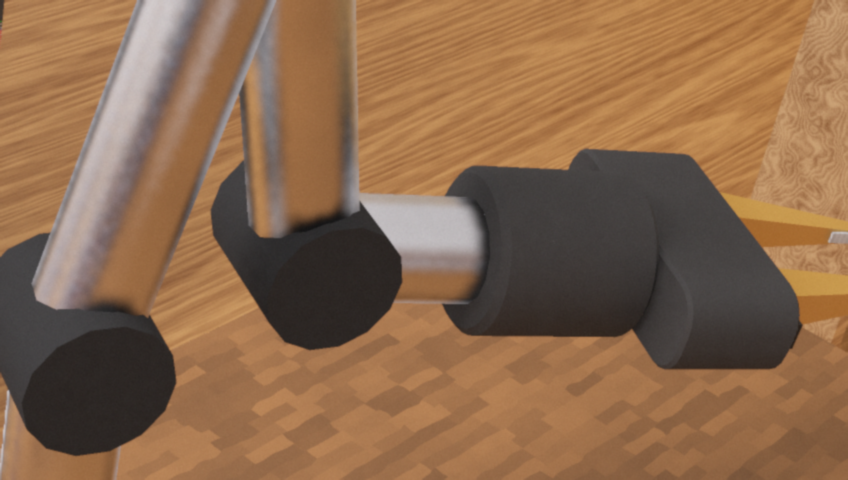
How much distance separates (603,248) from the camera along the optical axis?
80.7cm

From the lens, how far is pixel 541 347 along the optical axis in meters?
1.090

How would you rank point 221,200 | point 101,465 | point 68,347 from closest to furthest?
point 68,347 < point 101,465 < point 221,200

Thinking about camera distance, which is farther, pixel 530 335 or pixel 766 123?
pixel 766 123

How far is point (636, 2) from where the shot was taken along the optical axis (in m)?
3.479

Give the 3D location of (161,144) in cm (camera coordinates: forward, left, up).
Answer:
(67.4, 8.8, 3.2)

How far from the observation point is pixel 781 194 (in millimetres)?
2458

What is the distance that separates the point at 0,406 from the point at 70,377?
1569mm

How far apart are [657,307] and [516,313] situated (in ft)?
0.201

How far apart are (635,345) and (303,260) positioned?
394 mm

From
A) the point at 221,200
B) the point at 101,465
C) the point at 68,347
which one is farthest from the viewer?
the point at 221,200

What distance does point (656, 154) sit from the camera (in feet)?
2.923

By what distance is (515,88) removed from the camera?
3.115 metres

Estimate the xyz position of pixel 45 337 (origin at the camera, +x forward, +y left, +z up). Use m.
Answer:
(0.696, 0.130, -0.034)

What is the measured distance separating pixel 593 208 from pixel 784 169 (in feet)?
5.497

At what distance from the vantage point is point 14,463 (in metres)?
0.741

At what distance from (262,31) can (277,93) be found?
0.129ft

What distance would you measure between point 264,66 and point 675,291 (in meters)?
0.206

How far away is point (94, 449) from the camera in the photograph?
723mm

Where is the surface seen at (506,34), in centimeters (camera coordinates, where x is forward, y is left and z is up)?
(327.2, -13.3, 33.3)

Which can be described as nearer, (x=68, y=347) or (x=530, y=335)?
(x=68, y=347)

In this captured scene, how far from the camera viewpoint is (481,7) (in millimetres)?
3341
